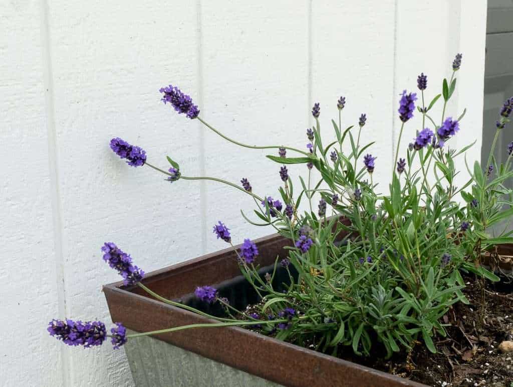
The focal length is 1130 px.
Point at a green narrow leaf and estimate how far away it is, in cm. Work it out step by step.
Pixel: (290, 159)
Endpoints: (265, 156), (313, 160)
Apparent span = √((313 - 265)² + (160 - 156)²) = 48 px
True span ≈ 3.6 cm
Depth = focal length × true span / apparent span = 1130 × 3.6 / 48 = 84.8 cm
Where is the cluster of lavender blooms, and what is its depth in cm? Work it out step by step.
Pixel: (86, 332)
Endpoints: (47, 329), (126, 337)
Apparent span = √((126 - 47)² + (337 - 329)²) = 79 px
True span ≈ 5.4 cm
Depth = focal length × true span / apparent span = 1130 × 5.4 / 79 = 77.2 cm
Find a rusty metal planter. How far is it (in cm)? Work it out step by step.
Pixel: (221, 342)
Endpoints: (108, 301), (419, 386)
Apparent span = √((419 - 108)² + (386 - 301)²) = 322 px
True span ≈ 22.9 cm
Depth = focal length × true span / apparent span = 1130 × 22.9 / 322 = 80.4 cm
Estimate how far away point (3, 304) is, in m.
0.840
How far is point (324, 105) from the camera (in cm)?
112.4
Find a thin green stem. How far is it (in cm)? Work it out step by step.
Pixel: (207, 325)
Endpoints: (126, 336), (305, 316)
Apparent span = √((305 - 126)² + (336 - 316)²) = 180 px
True span ≈ 12.4 cm
Depth = focal length × true span / apparent span = 1130 × 12.4 / 180 = 77.8 cm
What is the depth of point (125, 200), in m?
0.924
